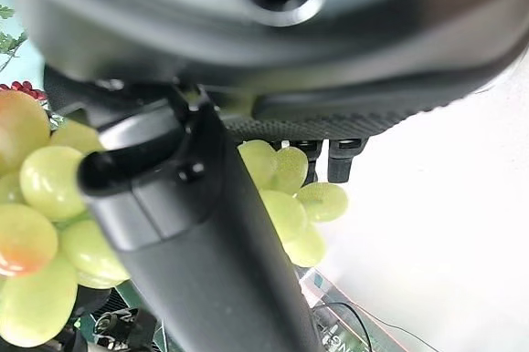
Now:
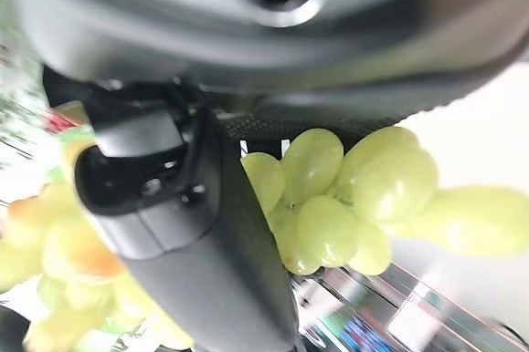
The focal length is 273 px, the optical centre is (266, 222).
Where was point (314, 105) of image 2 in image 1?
on the gripper
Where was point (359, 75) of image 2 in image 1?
on the gripper
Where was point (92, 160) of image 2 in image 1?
on the gripper
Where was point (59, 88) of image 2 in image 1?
on the gripper
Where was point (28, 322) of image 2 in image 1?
out of view
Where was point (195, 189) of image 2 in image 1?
moved
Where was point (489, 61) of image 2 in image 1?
on the gripper
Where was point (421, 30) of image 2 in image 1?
on the gripper
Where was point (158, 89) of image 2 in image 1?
on the gripper
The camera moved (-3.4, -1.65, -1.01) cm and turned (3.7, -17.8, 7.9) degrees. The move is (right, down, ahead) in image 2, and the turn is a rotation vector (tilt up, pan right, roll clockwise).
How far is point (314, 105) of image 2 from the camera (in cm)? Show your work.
Match in image 1: it moves with the camera, so can't triangulate
Depth by eye ≈ 5.8 cm
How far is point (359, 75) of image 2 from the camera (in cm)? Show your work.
Match in image 1: it moves with the camera, so can't triangulate
Depth by eye ≈ 4.8 cm
